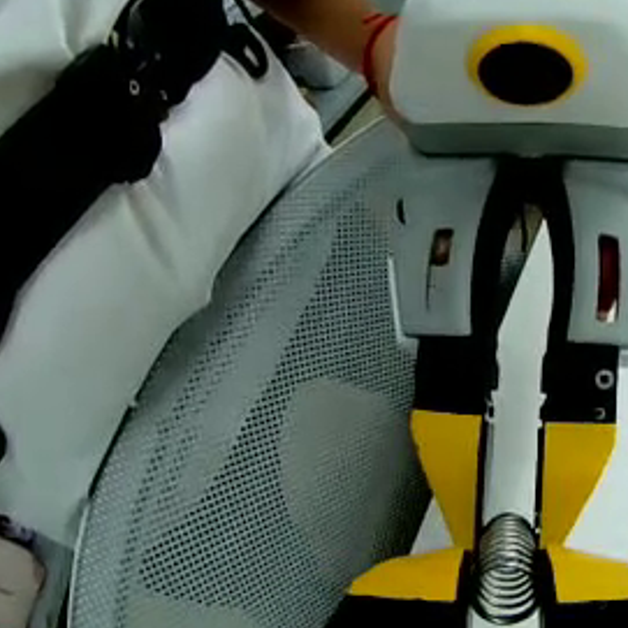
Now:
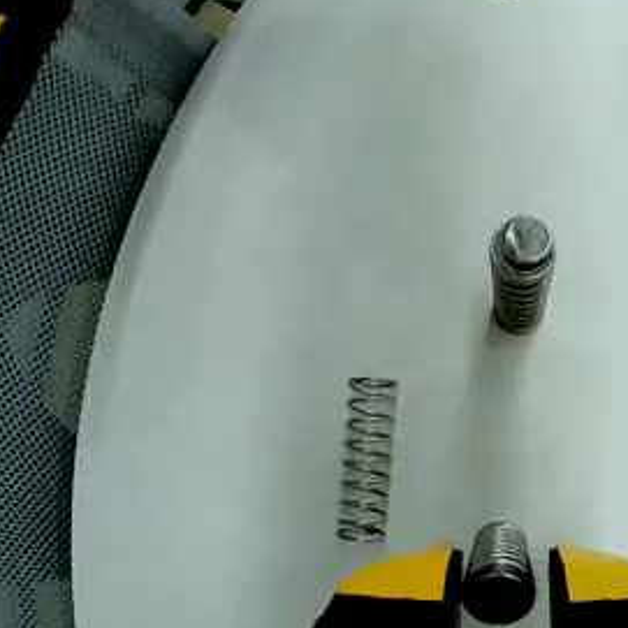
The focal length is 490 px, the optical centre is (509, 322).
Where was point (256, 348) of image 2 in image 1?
hidden
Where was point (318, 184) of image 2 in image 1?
[625, 396]
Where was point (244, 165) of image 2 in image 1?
hidden
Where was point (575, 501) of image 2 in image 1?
out of view
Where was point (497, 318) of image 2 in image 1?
out of view
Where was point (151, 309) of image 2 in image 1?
[506, 450]
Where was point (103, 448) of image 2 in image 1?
hidden
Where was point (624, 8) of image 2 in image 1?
out of view
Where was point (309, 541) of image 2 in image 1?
hidden
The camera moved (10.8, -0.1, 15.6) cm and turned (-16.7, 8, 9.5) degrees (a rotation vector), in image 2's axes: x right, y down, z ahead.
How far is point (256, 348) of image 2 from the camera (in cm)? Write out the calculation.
In image 1: hidden, so can't triangulate
Depth ≈ 16.1 cm
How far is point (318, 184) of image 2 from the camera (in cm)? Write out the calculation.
In image 1: (625, 396)
Lens distortion: too large to triangulate
Depth ≈ 17.9 cm
